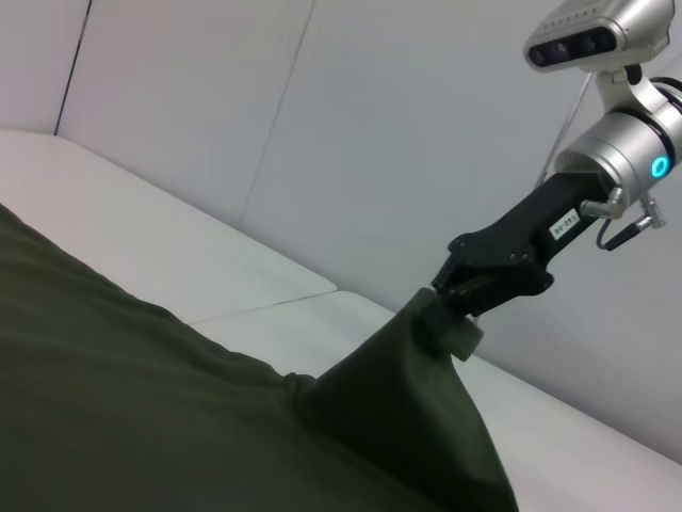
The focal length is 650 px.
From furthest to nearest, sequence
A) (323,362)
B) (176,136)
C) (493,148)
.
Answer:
(176,136)
(493,148)
(323,362)

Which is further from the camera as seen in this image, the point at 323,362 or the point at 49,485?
the point at 323,362

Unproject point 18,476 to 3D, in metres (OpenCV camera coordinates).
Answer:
(-0.159, 0.109, 0.331)

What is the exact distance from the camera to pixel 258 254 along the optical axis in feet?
2.828

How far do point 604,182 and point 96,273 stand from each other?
430 millimetres

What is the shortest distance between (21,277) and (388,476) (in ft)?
1.098

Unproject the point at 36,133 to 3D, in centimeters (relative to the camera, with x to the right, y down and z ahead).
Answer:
(-45.6, -19.4, 100.8)

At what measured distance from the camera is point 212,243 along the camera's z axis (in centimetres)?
83.1

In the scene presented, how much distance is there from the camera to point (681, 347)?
0.700 m

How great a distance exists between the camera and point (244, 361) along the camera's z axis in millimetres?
529

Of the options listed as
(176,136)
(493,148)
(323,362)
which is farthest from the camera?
(176,136)

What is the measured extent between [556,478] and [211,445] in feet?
1.030

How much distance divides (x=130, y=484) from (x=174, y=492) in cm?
2.4

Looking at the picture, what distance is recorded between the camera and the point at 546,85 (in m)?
0.733

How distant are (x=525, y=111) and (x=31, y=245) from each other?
1.768 ft

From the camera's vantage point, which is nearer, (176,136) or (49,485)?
(49,485)

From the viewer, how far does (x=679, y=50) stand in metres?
0.679

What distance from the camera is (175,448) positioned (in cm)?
39.8

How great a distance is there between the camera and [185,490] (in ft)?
1.200

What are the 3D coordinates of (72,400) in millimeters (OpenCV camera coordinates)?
(-162, 87, 406)

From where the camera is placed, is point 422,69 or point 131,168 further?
point 131,168

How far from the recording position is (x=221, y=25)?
909 mm

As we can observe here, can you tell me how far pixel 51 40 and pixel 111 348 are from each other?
67.0 cm
